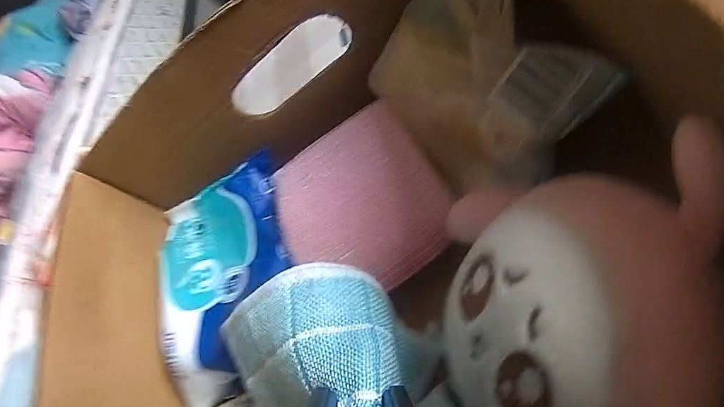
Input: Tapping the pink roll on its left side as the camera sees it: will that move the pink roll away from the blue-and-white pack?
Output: Yes.
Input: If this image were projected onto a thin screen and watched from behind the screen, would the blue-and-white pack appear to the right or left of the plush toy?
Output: Right.
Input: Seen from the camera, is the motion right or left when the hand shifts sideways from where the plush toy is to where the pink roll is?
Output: Left.
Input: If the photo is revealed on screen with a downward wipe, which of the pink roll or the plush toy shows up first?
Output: The pink roll.
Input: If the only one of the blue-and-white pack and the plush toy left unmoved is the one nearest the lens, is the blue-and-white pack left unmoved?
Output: No.
